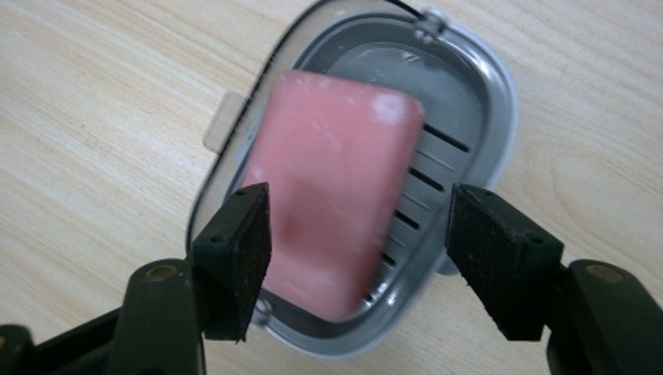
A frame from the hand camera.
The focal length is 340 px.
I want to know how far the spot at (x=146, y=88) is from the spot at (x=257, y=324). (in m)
0.134 m
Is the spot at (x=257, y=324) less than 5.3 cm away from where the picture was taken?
no
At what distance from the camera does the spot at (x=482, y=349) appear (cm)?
17.1 cm
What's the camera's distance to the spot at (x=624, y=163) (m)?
0.153 m
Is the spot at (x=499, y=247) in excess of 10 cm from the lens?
no
